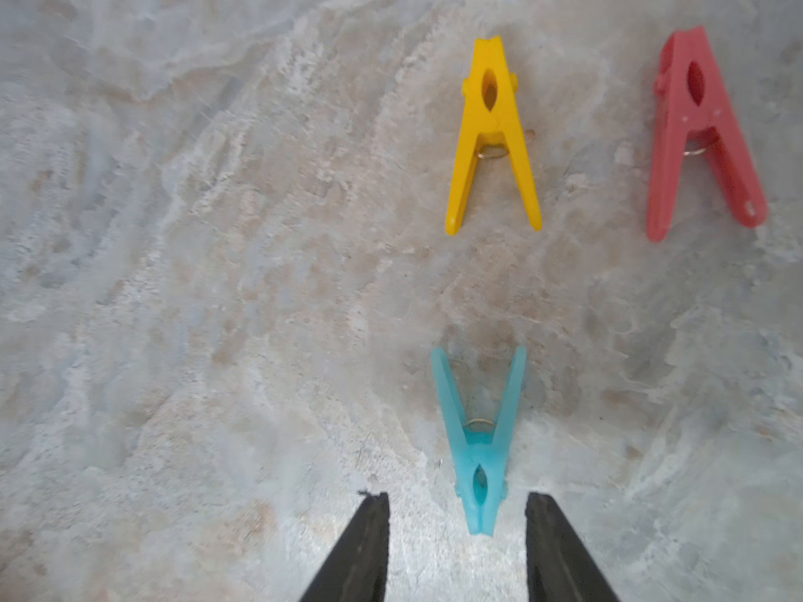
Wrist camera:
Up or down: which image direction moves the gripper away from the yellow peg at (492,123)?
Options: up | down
down
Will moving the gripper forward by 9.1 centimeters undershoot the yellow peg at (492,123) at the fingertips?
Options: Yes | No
No
